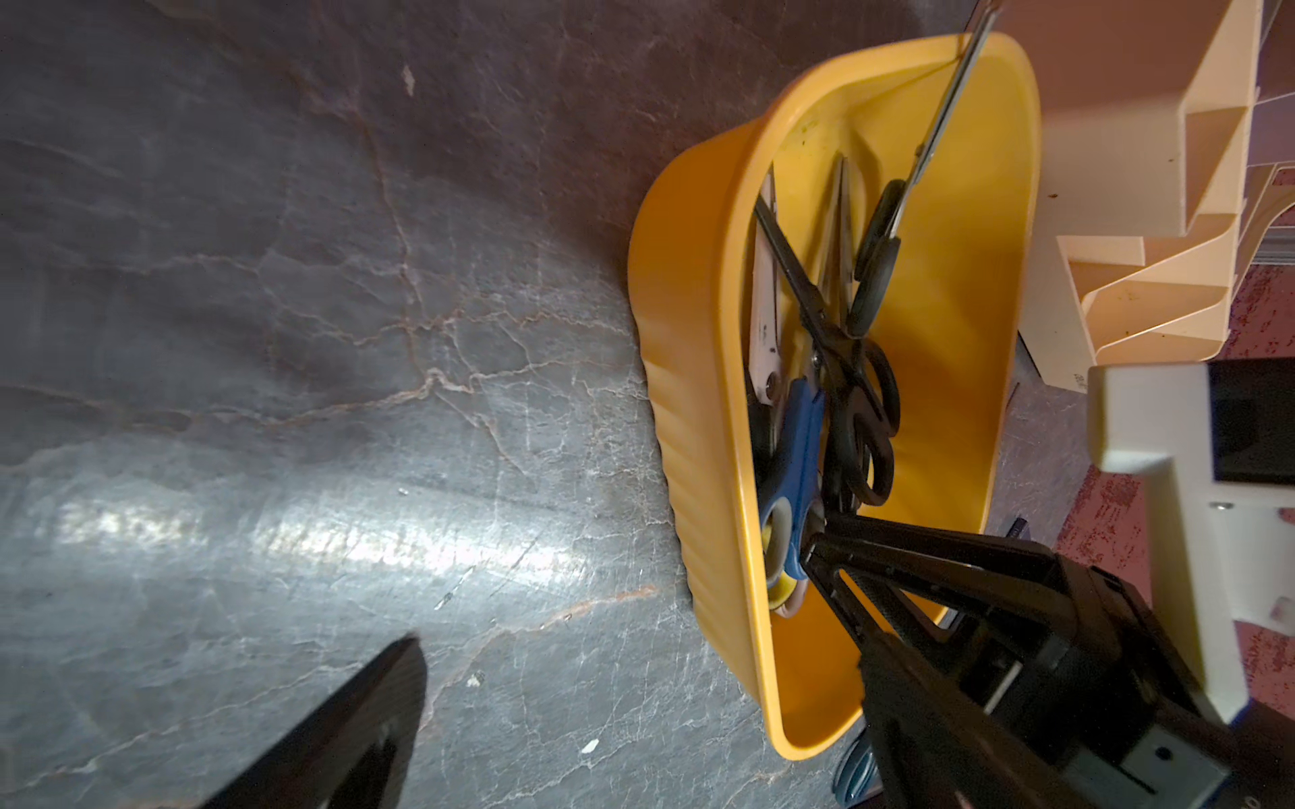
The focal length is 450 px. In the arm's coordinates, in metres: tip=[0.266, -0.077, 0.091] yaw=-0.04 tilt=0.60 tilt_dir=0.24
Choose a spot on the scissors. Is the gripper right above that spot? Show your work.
Scissors: pixel (879, 254)
Where the gripper would land: (515, 492)
Error right in the image ~ 0.155 m
Error up in the image ~ 0.073 m
Image right, in the arm's axes = (cos(yaw), sin(yaw)) = (cos(-0.04), sin(-0.04)) = (0.999, -0.040)
Image up, in the arm's axes = (-sin(yaw), cos(yaw)) = (0.040, 0.999)
Move = error right * image right + error up * image up = 0.155 * (0.999, -0.040) + 0.073 * (0.040, 0.999) = (0.158, 0.067) m
Target = tip + move = (0.266, -0.077) + (0.158, 0.067) = (0.424, -0.010) m
Distance to move = sqrt(0.158**2 + 0.067**2) = 0.172 m
Lined up (within 0.02 m)? 0.172 >= 0.02, so no
